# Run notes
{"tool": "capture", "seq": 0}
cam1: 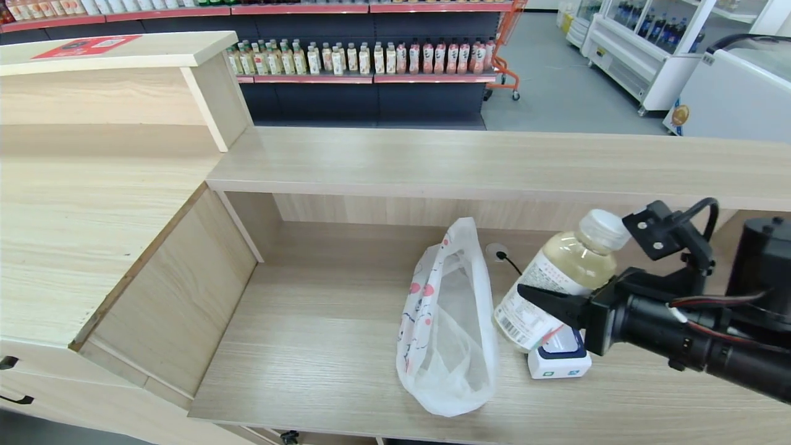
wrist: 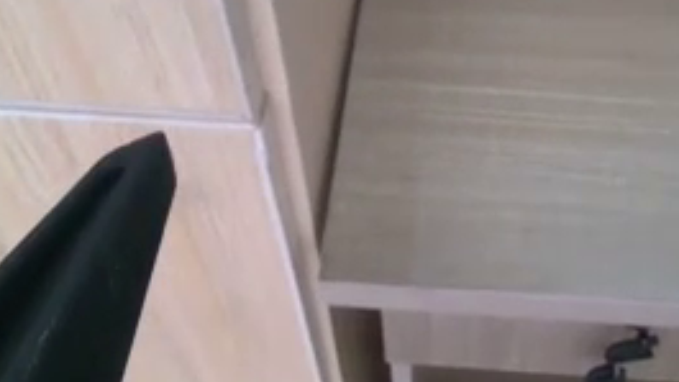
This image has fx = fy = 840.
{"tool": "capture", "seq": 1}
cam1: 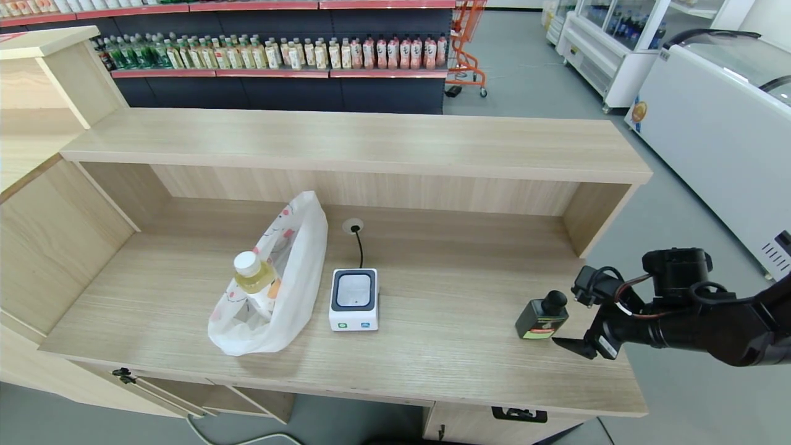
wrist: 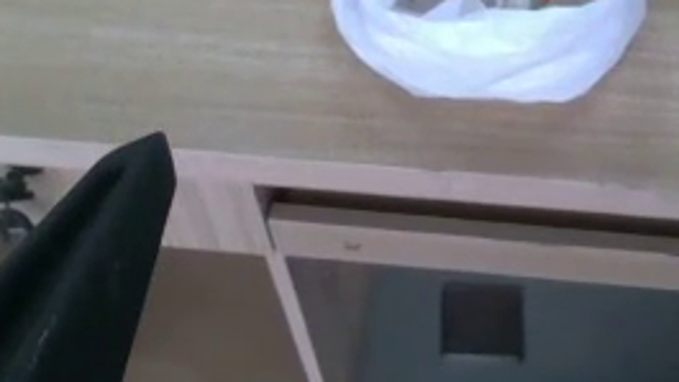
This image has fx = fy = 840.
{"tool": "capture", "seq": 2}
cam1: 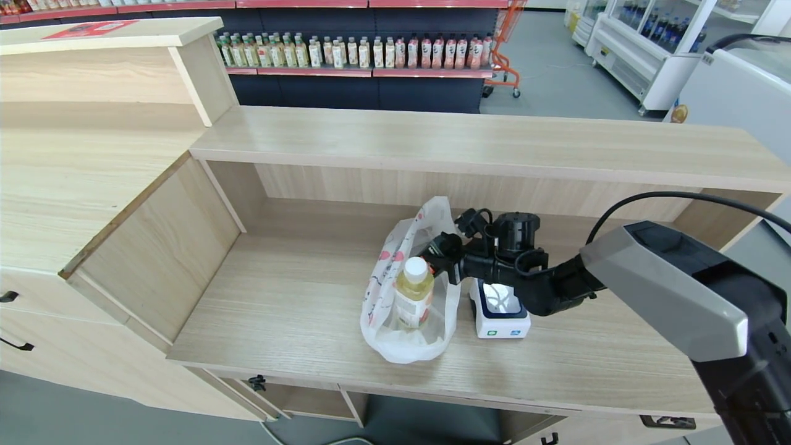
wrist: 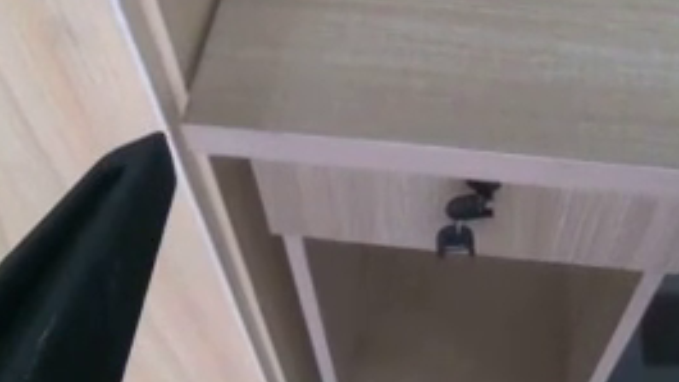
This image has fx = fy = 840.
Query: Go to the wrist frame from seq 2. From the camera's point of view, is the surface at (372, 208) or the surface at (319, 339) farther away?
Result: surface at (319, 339)
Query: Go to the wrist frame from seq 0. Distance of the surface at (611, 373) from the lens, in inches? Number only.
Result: 18.5
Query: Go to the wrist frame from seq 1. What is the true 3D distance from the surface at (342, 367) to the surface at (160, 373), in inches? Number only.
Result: 8.7
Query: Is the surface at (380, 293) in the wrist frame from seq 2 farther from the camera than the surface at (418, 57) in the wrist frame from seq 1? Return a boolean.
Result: True
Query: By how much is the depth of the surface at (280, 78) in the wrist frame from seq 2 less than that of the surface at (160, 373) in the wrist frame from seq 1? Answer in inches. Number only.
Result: 21.5
